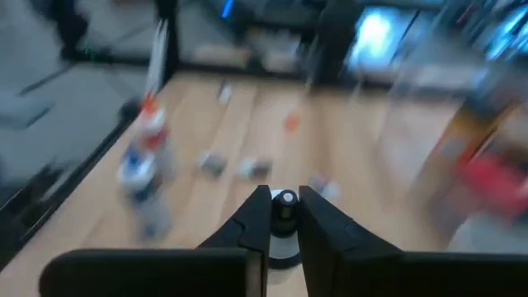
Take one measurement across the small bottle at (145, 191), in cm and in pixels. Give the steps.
Real span: about 3.1 cm
Edge pixels: (127, 197), (159, 188)
Span in the image = sqrt((159 - 127)^2 + (197 - 188)^2) = 33 px
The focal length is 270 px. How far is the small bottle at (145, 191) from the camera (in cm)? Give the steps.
Distance = focal length * real span / span in the image = 270 * 3.1 / 33 = 25.4 cm
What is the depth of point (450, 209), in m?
0.314
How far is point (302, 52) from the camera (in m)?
0.709
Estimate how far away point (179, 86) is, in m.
0.574
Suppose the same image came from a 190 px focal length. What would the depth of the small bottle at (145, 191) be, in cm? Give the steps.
Distance = focal length * real span / span in the image = 190 * 3.1 / 33 = 17.8 cm
